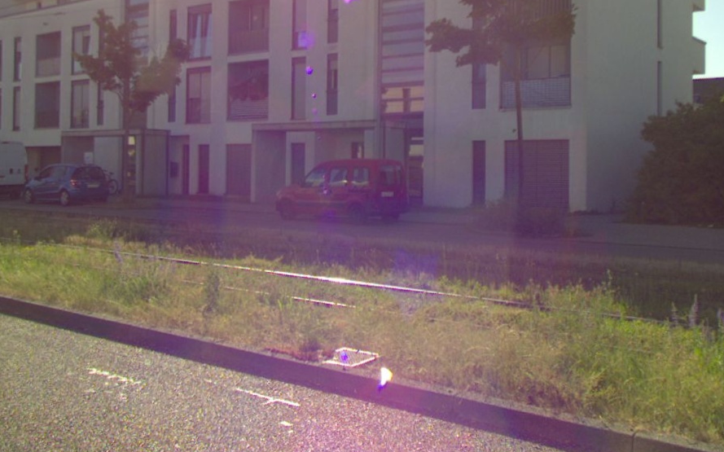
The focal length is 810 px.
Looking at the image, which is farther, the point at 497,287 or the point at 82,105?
the point at 82,105

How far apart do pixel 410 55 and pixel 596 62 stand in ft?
27.9

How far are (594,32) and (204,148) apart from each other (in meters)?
17.9

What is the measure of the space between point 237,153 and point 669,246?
2146 cm

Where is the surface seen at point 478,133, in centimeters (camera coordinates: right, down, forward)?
(399, -311, 2798)

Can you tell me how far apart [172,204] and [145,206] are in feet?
9.53

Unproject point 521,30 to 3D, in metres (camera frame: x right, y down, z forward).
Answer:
(3.78, -4.52, 19.19)

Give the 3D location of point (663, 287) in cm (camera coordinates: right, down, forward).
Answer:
(381, 73, 1068)

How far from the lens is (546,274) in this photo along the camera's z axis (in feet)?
37.9

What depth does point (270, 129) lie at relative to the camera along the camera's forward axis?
2932 centimetres

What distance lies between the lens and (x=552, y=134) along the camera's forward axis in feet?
86.7

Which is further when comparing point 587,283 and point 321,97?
point 321,97

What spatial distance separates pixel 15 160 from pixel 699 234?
27.0 meters

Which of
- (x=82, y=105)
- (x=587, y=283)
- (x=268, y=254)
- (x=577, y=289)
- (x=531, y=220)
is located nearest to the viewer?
(x=577, y=289)

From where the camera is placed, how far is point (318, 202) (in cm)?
2246

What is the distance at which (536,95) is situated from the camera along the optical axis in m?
26.8

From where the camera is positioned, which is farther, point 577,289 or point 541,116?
point 541,116

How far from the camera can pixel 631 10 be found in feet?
94.9

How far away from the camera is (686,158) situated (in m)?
23.0

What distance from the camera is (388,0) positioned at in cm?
3118

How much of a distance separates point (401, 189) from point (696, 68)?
19.8 meters

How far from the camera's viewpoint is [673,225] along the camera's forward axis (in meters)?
22.6

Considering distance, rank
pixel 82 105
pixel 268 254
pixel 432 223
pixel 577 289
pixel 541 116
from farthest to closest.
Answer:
1. pixel 82 105
2. pixel 541 116
3. pixel 432 223
4. pixel 268 254
5. pixel 577 289
